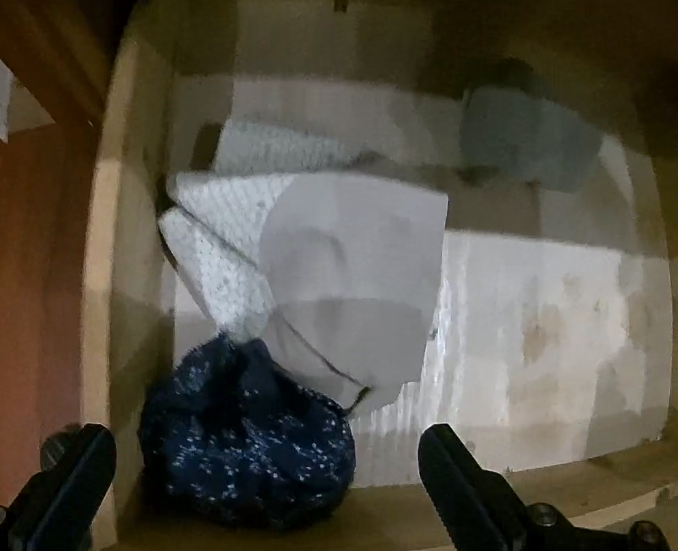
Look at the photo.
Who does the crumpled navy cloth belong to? Can't tell from the photo.
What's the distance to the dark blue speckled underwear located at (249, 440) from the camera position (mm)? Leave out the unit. 141
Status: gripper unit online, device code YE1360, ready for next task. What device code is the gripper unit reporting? The gripper unit is reporting device code YE1360.
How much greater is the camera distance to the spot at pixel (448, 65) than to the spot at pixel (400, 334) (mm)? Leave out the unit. 77
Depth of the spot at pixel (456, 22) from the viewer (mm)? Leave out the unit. 238
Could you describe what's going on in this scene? A gripper is looking down into an open wooden drawer. Inside are a crumpled dark blue fabric item with light speckles, some pale folded material with a textured part, and a greyish item near the back. Shadows fall across the pale, stained drawer bottom.
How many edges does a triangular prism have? A triangular prism has nine edges.
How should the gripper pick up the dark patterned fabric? Pinch a fold gently and lift.
